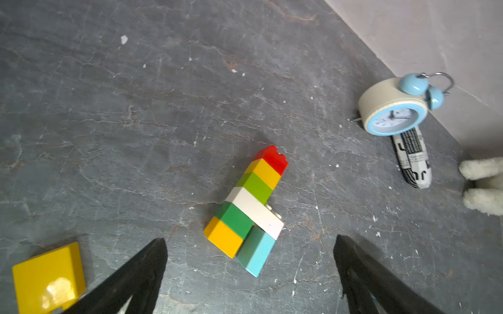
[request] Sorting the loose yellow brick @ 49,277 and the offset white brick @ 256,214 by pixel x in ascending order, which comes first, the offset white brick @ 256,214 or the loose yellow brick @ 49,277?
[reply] the loose yellow brick
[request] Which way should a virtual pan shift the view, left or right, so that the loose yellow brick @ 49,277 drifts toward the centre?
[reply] left
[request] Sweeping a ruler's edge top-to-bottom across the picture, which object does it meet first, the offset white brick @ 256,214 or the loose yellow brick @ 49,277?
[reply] the offset white brick
